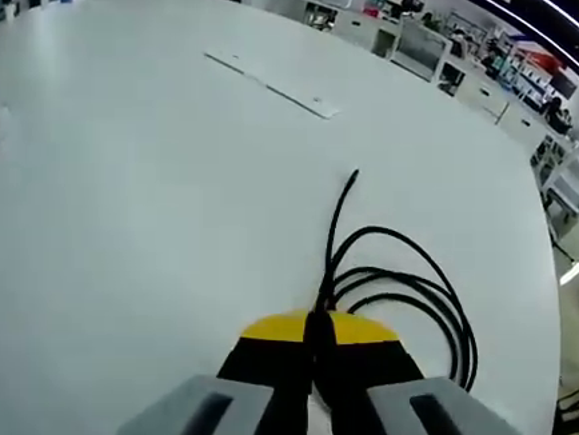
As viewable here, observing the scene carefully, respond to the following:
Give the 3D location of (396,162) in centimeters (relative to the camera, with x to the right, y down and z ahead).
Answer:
(14.7, -7.5, 36.3)

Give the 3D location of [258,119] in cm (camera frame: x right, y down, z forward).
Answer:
(-4.2, -12.6, 34.9)

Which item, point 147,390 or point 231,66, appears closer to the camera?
point 147,390

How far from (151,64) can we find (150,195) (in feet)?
1.053

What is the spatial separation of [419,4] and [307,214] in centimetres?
618.4

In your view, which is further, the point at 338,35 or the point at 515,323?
the point at 338,35

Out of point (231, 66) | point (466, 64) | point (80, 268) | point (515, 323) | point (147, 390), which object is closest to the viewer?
point (147, 390)

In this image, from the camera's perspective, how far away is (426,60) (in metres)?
1.692

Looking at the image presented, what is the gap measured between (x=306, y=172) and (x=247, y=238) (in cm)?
11.1

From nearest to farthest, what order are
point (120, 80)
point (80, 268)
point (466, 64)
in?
point (80, 268), point (120, 80), point (466, 64)

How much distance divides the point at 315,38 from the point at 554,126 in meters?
2.727

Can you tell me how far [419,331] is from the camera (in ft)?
0.663

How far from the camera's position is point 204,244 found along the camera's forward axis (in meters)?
0.214

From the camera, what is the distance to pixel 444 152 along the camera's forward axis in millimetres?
432

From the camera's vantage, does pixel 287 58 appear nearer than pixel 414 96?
Yes

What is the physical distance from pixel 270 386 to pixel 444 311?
8.14 inches

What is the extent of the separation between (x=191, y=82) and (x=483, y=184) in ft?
1.674

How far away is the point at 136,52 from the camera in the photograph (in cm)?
42.6

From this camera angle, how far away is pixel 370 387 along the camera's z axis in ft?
0.218

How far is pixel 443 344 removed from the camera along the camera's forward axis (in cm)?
19.6

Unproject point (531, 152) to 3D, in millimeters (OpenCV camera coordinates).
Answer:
(1844, -454, 1531)

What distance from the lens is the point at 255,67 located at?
0.468 meters

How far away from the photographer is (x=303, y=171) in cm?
30.2
